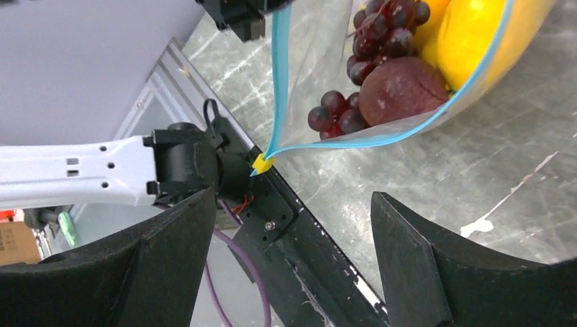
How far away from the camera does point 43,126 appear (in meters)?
0.573

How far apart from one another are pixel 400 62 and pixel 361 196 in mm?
183

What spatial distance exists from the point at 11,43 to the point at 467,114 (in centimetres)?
57.5

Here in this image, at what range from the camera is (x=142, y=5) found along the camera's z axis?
0.528m

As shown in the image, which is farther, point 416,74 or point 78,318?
point 416,74

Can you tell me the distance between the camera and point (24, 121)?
54.8 cm

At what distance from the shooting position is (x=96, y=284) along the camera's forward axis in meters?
0.067

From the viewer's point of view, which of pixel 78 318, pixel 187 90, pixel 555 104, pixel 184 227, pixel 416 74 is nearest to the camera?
pixel 78 318

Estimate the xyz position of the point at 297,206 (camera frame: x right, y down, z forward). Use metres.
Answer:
(0.012, 0.053, 0.420)

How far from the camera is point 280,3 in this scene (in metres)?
0.153

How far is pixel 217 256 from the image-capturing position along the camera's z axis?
0.485 m

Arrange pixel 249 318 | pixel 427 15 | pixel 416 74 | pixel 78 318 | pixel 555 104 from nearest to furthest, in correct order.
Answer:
pixel 78 318 < pixel 416 74 < pixel 427 15 < pixel 555 104 < pixel 249 318

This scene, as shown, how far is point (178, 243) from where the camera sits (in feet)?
0.357

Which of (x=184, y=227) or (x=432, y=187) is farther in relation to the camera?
(x=432, y=187)

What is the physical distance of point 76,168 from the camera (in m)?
0.308

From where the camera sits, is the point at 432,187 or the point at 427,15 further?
the point at 432,187

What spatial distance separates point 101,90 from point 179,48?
15.1 centimetres

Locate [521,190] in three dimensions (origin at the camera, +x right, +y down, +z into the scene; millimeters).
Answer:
(210, 24, 290)

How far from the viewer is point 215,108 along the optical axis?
49.9 centimetres

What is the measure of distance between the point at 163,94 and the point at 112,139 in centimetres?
16.6

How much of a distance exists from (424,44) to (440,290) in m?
0.230

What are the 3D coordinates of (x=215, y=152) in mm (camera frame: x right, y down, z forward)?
(-82, -13, 387)

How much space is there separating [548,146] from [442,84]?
142 mm
